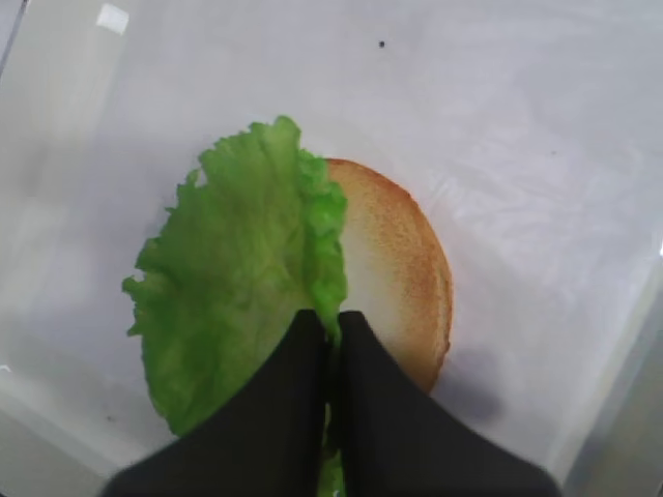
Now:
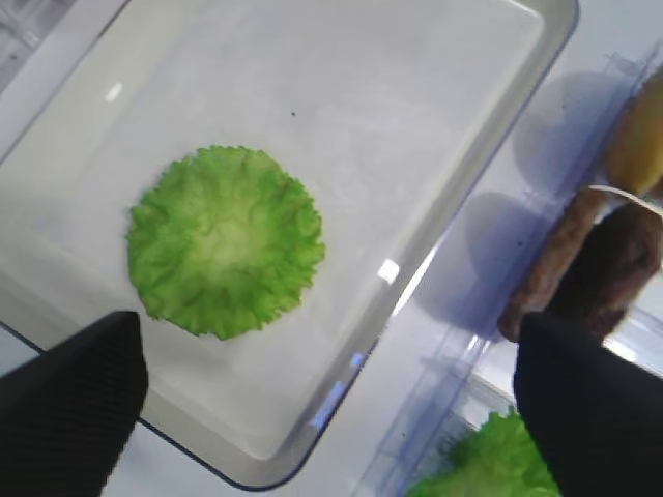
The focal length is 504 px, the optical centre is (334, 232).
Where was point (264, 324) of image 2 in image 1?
hidden
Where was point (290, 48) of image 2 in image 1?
out of view
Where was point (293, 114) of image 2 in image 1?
[384, 45]
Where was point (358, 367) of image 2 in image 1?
out of view
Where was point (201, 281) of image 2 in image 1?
hidden
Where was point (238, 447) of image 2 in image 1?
out of view
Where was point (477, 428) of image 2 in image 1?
out of view
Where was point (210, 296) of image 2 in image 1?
hidden
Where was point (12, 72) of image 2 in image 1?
out of view
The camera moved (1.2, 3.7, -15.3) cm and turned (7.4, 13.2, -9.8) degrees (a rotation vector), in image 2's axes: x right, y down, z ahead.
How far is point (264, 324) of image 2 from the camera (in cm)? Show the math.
In image 1: hidden, so can't triangulate
Depth by eye ≈ 31.3 cm
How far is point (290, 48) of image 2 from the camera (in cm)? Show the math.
In image 1: out of view, so can't triangulate
Depth by eye ≈ 34.3 cm
